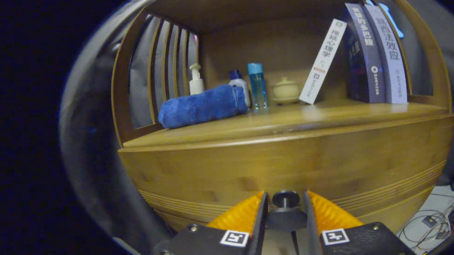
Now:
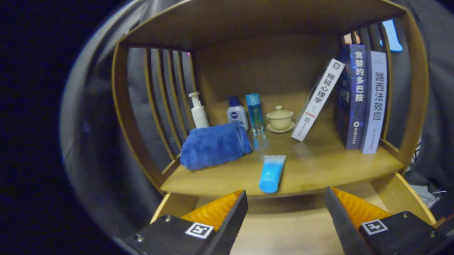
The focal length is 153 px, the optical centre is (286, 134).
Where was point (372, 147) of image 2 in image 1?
[401, 93]
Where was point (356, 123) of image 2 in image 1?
[374, 68]
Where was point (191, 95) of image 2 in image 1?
[191, 67]
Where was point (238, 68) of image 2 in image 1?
[242, 47]
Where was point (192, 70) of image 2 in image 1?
[197, 51]
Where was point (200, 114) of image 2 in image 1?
[198, 86]
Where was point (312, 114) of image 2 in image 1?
[322, 69]
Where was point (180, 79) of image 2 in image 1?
[183, 54]
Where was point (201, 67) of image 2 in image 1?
[206, 49]
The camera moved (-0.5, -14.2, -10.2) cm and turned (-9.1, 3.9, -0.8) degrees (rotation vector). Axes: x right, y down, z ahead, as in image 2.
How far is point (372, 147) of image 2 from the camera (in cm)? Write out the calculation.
Match in image 1: (401, 93)
Lens distortion: too large to triangulate
Depth by eye ≈ 30.5 cm
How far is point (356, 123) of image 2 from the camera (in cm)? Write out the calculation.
Match in image 1: (374, 68)
Lens distortion: too large to triangulate
Depth by eye ≈ 31.3 cm
